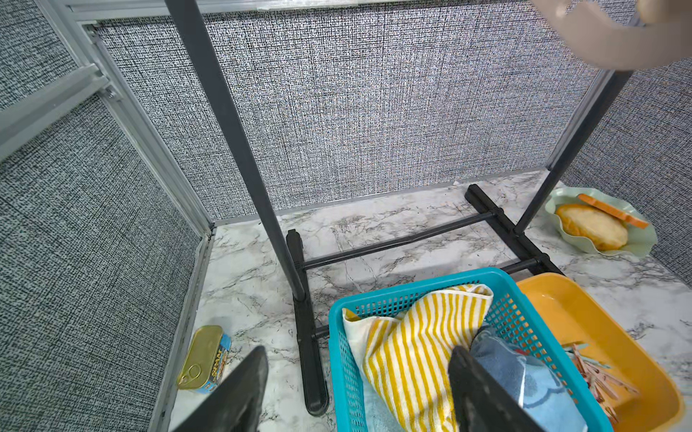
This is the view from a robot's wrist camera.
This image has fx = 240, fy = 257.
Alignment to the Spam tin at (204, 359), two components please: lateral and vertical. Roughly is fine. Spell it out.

Left by twenty-six centimetres, down by thirty centimetres

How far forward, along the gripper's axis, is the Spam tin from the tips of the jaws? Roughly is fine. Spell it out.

Twenty-one centimetres

